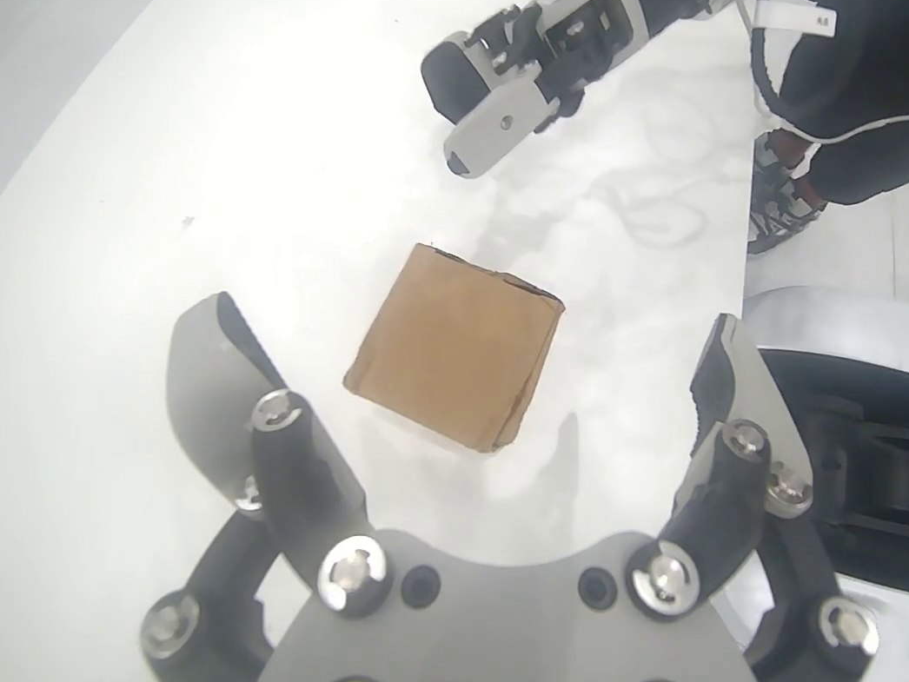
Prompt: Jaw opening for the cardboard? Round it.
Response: 0.08 meters.

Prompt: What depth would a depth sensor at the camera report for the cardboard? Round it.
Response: 0.20 meters.

